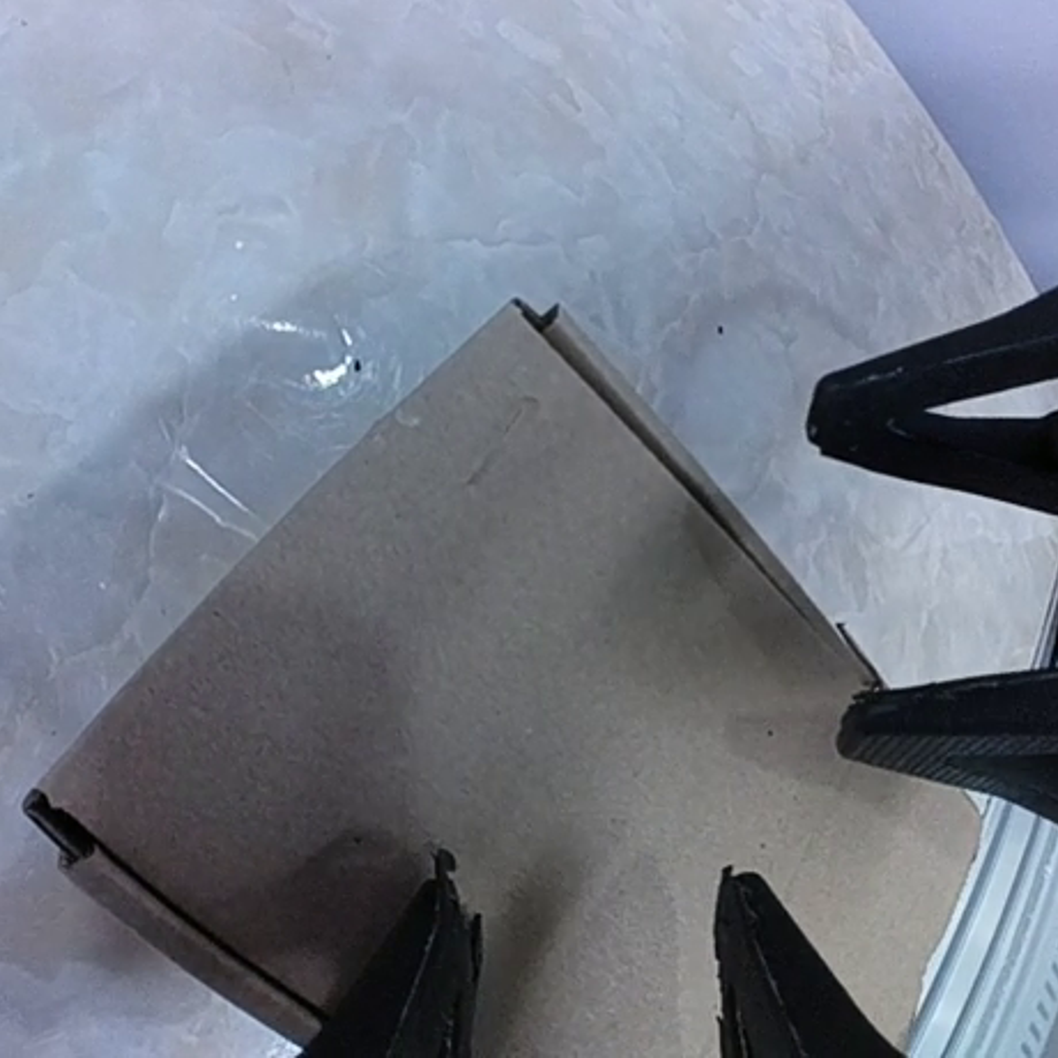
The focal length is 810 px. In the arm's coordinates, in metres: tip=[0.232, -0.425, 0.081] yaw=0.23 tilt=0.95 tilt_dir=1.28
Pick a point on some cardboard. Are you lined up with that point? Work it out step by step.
Cardboard: at (516, 649)
Spot straight below the gripper: (537, 897)
Error right in the image ≈ -0.004 m
Error up in the image ≈ 0.036 m
Image right, in the arm's axes = (cos(yaw), sin(yaw)) = (cos(0.23), sin(0.23)) = (0.974, 0.228)
Image up, in the arm's axes = (-sin(yaw), cos(yaw)) = (-0.228, 0.974)
Move = error right * image right + error up * image up = -0.004 * (0.974, 0.228) + 0.036 * (-0.228, 0.974) = (-0.012, 0.034) m
Target = tip + move = (0.232, -0.425) + (-0.012, 0.034) = (0.220, -0.391) m
Distance to move = sqrt((-0.012)^2 + 0.034^2) = 0.036 m
Lined up (within 0.02 m)? 0.036 >= 0.02, so no
